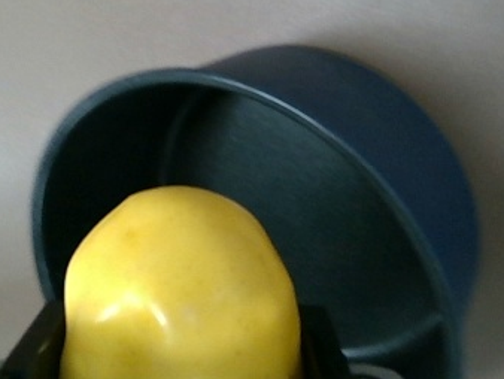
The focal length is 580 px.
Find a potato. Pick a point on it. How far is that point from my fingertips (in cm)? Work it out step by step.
Where the fingertips would meet: at (189, 330), depth ≈ 16.4 cm
Potato: at (184, 342), depth ≈ 11.8 cm
Forward = object depth - fingertip depth = 11.8 - 16.4 = -4.6 cm
Right of the fingertips ≈ 0.2 cm
Down from the fingertips ≈ -1.4 cm
Total distance = √(forward² + right² + down²) = √((-4.6)² + 0.2² + (-1.4)²) = 4.8 cm
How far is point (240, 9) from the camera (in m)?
0.259
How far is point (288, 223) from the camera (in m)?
0.270
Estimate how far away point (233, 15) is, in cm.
26.2
